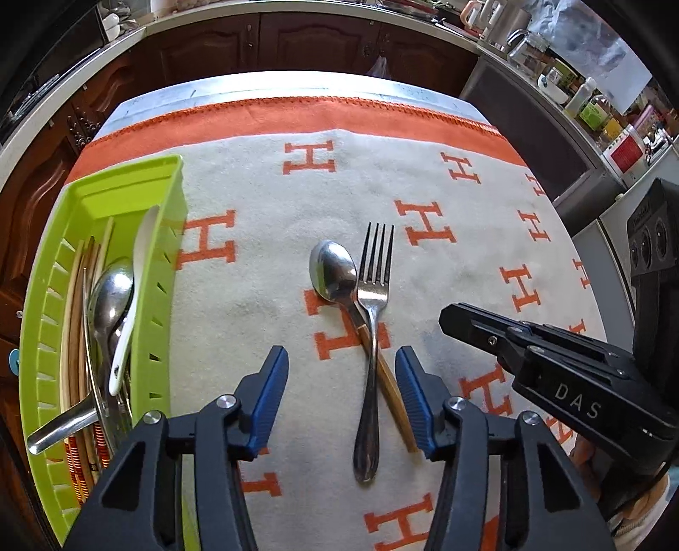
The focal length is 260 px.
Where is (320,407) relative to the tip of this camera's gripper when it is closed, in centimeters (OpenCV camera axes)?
(-1.0, 3.3, 0.7)

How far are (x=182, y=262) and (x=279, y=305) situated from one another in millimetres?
75

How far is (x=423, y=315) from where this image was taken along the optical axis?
171 millimetres

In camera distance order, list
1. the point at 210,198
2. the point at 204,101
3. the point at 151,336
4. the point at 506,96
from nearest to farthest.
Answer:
the point at 151,336, the point at 210,198, the point at 204,101, the point at 506,96

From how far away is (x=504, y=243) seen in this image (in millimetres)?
219

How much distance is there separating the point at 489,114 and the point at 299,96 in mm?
733

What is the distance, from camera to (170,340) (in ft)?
0.44

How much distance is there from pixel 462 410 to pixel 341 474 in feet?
0.31

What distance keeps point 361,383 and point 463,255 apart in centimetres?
13.6

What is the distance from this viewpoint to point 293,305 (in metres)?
0.16

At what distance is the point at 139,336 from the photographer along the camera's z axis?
0.09 m

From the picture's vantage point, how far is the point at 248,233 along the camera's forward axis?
0.17 m

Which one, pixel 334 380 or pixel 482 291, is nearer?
pixel 334 380

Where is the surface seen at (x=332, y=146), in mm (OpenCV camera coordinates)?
(-5, -135, 221)

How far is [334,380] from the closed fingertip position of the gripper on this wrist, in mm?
24

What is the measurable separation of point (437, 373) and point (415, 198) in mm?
148

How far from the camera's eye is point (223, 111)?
22.5 centimetres

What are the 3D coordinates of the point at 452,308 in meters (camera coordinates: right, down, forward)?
(0.066, 0.012, 0.141)

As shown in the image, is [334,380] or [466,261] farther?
[466,261]

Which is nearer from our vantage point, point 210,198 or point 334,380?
point 334,380

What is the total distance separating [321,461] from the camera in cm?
12.4

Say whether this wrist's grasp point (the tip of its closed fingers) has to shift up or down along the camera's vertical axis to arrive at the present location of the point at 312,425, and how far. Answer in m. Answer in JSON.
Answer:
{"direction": "down", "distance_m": 0.043}

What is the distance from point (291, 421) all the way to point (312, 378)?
29 mm

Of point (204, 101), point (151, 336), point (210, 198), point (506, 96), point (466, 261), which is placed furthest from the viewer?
point (506, 96)

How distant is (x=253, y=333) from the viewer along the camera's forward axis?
0.15 m

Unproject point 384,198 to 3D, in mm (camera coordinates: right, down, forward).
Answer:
(39, -74, 207)

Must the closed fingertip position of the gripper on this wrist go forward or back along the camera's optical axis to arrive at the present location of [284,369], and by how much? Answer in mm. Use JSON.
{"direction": "back", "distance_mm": 20}
